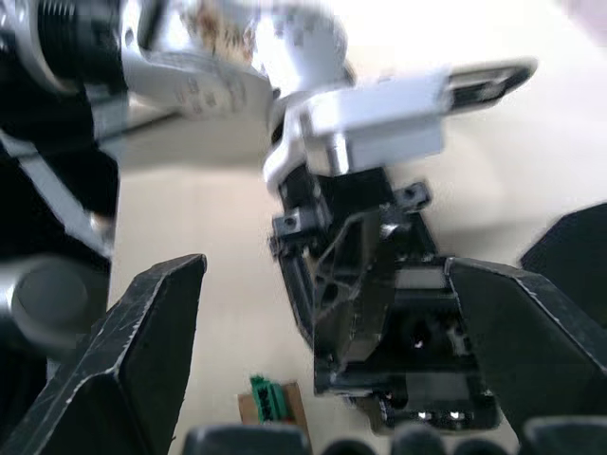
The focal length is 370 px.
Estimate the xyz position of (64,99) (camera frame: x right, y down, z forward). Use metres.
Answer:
(-0.151, -0.081, 0.228)

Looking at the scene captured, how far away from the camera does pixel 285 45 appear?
0.584 ft

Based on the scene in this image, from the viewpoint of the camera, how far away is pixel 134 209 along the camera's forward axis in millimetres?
230

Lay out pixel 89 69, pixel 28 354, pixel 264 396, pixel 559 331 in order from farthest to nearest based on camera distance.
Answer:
pixel 28 354
pixel 89 69
pixel 264 396
pixel 559 331

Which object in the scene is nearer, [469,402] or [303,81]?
[469,402]

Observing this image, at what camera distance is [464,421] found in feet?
0.361

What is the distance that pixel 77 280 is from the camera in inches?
13.88

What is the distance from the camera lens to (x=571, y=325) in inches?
2.56

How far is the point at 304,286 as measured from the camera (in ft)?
0.510

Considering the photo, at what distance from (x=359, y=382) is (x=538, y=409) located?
0.178 feet

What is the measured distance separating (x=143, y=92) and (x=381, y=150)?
0.527ft

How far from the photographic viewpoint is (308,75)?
0.571ft

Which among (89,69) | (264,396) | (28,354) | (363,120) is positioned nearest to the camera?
(363,120)

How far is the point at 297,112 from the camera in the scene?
125 mm

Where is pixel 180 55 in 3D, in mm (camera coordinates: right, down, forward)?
(-64, -87, 184)

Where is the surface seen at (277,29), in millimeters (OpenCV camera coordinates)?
(-15, -97, 180)

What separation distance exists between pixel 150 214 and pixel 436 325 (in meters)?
0.179

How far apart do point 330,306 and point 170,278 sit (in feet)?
0.145

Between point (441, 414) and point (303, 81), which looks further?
point (303, 81)

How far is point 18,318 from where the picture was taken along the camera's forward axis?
30.4 cm

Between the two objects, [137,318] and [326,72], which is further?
[326,72]

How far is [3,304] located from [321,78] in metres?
0.315

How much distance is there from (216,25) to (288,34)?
0.037m
